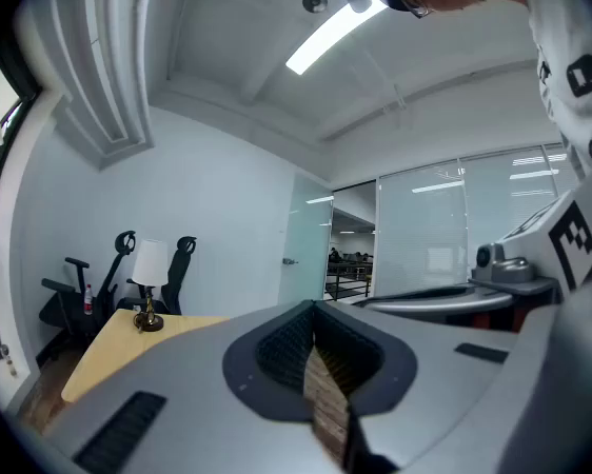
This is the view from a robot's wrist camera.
### How far is the spot at pixel x=258, y=212 from the spot at pixel x=302, y=289? Use feet. Use a full sentence.
The direct distance between the spot at pixel x=258, y=212 and the spot at pixel x=302, y=289 works out to 4.3 feet.

### How far does the spot at pixel x=258, y=212 lie from the point of view of this shot? Use feet. Use a full sentence.
Measured from the camera, the spot at pixel x=258, y=212 is 6.6 feet away.

### I need to know: is the spot at pixel x=340, y=172 nearer the camera than the spot at pixel x=362, y=274 is?
yep

### Depth to the spot at pixel x=380, y=161, please. Use feet. Use a full sentence.
The picture puts the spot at pixel x=380, y=161 at a depth of 6.5 feet.

### How far away from the viewer does the spot at pixel x=272, y=224 sit? Use feet. Use a full sentence.
The distance from the camera to the spot at pixel x=272, y=224 is 6.9 feet.

### Estimate the distance that separates the spot at pixel x=340, y=172 and the spot at pixel x=272, y=224. Use feet. Use a full sentence.
The direct distance between the spot at pixel x=340, y=172 and the spot at pixel x=272, y=224 works out to 5.1 feet.

### For this image, is the spot at pixel x=362, y=134 less than 20 feet away from the camera?
yep

